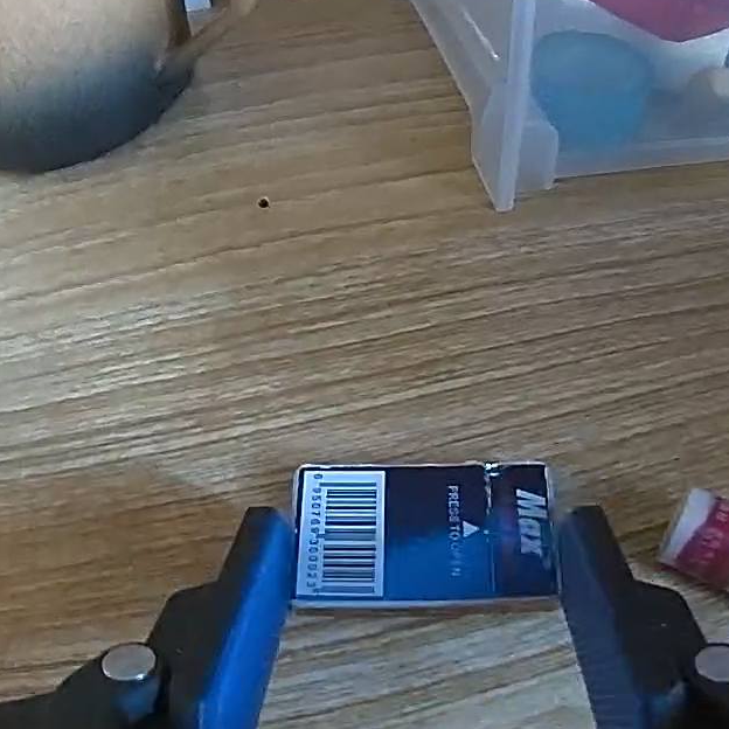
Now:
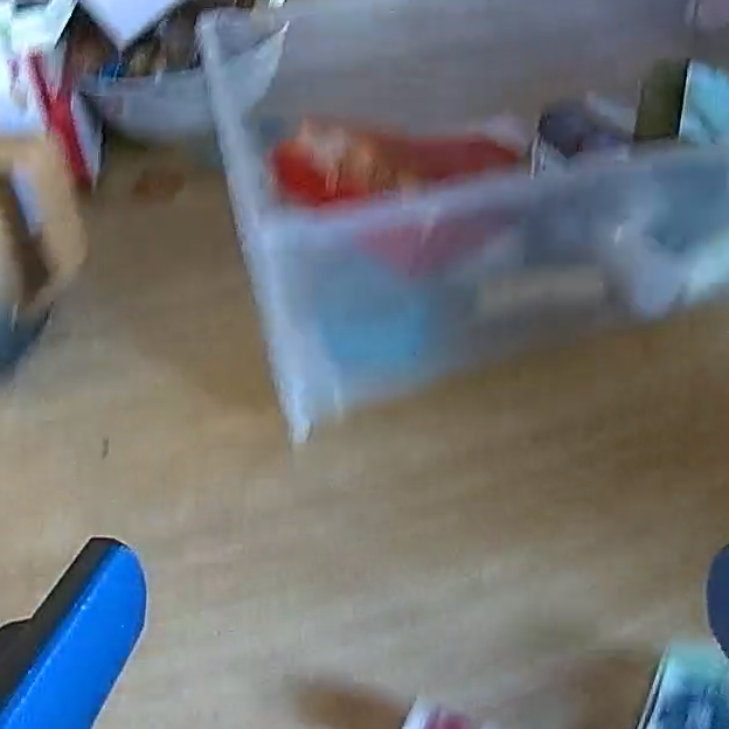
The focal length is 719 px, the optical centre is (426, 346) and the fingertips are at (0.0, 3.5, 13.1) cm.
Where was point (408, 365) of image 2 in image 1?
[620, 143]
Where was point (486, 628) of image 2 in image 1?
out of view
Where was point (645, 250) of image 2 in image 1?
out of view
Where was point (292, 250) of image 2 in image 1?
out of view
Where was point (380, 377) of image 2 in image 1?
[590, 153]
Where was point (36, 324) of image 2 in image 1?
[178, 82]
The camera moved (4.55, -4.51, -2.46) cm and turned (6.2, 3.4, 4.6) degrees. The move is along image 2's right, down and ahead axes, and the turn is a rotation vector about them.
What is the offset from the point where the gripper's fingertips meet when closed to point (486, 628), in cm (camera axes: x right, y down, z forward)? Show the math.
In image 1: out of view, so can't triangulate
Estimated depth ≈ 17.3 cm
Right of the camera ≈ 1.5 cm
Down from the camera ≈ 7.2 cm
Offset = (right, down, depth) - fingertips = (1.5, 7.2, 17.3) - (0.0, 3.5, 13.1) = (1.5, 3.7, 4.2) cm
Between the fingers? no
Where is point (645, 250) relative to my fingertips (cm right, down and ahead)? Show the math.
In image 1: out of view, so can't triangulate
Estimated depth ≈ 21.6 cm
Right of the camera ≈ 6.9 cm
Down from the camera ≈ -3.0 cm
Offset = (right, down, depth) - fingertips = (6.9, -3.0, 21.6) - (0.0, 3.5, 13.1) = (6.9, -6.5, 8.5) cm
Between the fingers? no
